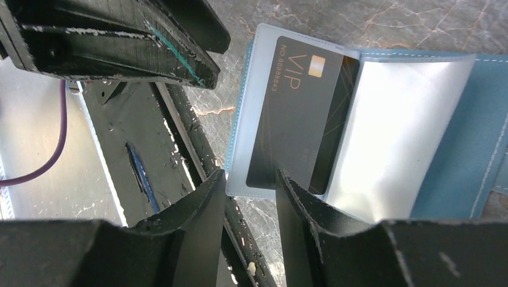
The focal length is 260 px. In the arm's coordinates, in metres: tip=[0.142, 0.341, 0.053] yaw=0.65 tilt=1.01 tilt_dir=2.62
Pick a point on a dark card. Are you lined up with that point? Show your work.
Dark card: at (301, 125)
Where the gripper would land, going straight down: (250, 174)
Error right in the picture ~ 0.025 m
Error up in the picture ~ 0.028 m
Picture right, in the arm's axes = (cos(yaw), sin(yaw)) = (cos(0.65), sin(0.65)) = (0.796, 0.605)
Picture up, in the arm's axes = (-sin(yaw), cos(yaw)) = (-0.605, 0.796)
Move = error right * picture right + error up * picture up = 0.025 * (0.796, 0.605) + 0.028 * (-0.605, 0.796) = (0.003, 0.037) m
Goal = tip + move = (0.142, 0.341) + (0.003, 0.037) = (0.145, 0.378) m
Length of the move = sqrt(0.003**2 + 0.037**2) = 0.037 m
Lined up (within 0.02 m)? 0.037 >= 0.02, so no
